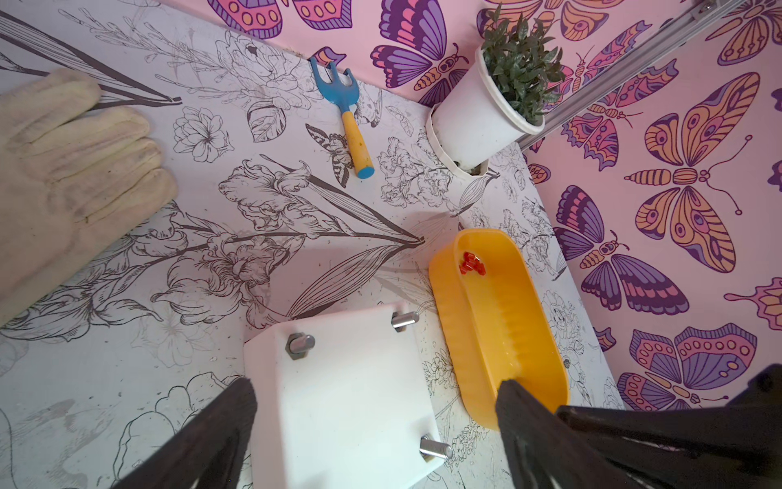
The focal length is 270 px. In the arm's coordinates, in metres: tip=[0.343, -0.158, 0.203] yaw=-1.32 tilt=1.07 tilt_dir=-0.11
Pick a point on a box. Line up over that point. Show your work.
Box: pixel (338, 402)
Going straight down, the gripper lands at: (300, 396)
Error right in the image ≈ 0.024 m
Error up in the image ≈ -0.003 m
Image right, in the arm's axes = (cos(yaw), sin(yaw)) = (cos(-1.32), sin(-1.32)) = (0.248, -0.969)
Image up, in the arm's axes = (-sin(yaw), cos(yaw)) = (0.969, 0.248)
Move = error right × image right + error up × image up = 0.024 × (0.248, -0.969) + (-0.003) × (0.969, 0.248) = (0.003, -0.024) m
New position = tip + move = (0.343, -0.158) + (0.003, -0.024) = (0.346, -0.182) m
Distance to move = √(0.003² + (-0.024)²) = 0.024 m
Lined up before the move (within 0.02 m)? 0.024 ≥ 0.02, so no
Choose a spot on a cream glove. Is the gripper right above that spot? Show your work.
Cream glove: pixel (71, 169)
Going straight down, the gripper lands at: (300, 396)
Error right in the image ≈ -0.174 m
Error up in the image ≈ 0.149 m
Image right, in the arm's axes = (cos(yaw), sin(yaw)) = (cos(-1.32), sin(-1.32)) = (0.248, -0.969)
Image up, in the arm's axes = (-sin(yaw), cos(yaw)) = (0.969, 0.248)
Move = error right × image right + error up × image up = -0.174 × (0.248, -0.969) + 0.149 × (0.969, 0.248) = (0.101, 0.206) m
New position = tip + move = (0.343, -0.158) + (0.101, 0.206) = (0.444, 0.048) m
Distance to move = √(0.101² + 0.206²) = 0.229 m
Lined up (within 0.02 m)? 0.229 ≥ 0.02, so no
